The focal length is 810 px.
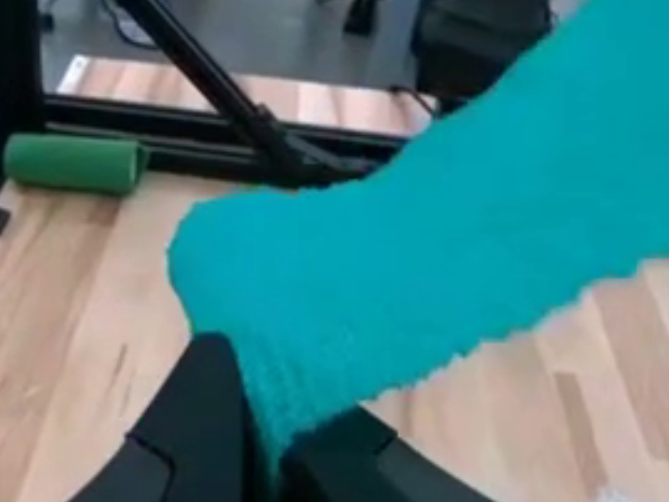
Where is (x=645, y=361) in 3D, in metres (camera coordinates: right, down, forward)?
(0.200, 0.073, 0.588)

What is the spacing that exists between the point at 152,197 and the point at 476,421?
29.5 centimetres

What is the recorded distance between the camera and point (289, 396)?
0.09 m

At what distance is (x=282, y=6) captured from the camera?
9.753 feet

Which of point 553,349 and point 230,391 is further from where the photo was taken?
point 553,349

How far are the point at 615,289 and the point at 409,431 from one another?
0.23 meters

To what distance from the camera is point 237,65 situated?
8.457ft

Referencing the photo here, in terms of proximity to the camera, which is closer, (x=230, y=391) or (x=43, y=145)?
(x=230, y=391)

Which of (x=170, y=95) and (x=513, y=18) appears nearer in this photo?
(x=513, y=18)

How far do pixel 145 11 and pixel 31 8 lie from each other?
0.09 meters

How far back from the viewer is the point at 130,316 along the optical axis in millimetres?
530

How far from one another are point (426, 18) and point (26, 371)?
1.259ft

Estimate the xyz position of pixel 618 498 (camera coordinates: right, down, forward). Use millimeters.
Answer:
(154, 138, 493)

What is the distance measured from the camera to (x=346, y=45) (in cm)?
279.0

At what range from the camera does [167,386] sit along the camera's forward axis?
0.09 metres

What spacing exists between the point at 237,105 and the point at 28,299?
227mm

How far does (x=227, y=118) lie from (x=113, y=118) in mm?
117

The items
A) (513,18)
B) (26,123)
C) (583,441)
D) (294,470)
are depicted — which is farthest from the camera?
(26,123)

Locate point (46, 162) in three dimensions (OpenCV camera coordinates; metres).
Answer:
(-0.227, -0.070, 0.605)

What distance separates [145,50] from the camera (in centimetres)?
260.9

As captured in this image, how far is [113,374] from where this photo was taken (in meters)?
0.49

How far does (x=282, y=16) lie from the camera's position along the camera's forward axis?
114.83 inches

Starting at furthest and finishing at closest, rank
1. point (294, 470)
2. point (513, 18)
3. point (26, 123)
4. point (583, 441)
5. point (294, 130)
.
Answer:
point (294, 130) > point (26, 123) > point (513, 18) > point (583, 441) > point (294, 470)
